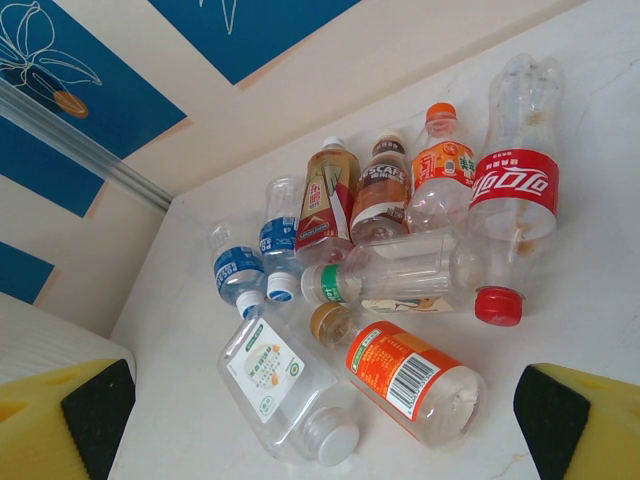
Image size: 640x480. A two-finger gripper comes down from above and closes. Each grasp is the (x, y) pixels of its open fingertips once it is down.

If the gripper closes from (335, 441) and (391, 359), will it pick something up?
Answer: No

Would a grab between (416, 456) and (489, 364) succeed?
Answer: Yes

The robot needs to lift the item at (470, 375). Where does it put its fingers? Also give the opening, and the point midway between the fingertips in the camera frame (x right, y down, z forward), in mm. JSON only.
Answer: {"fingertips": [[383, 427], [438, 333]], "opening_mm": 78, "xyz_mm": [68, 102, 284]}

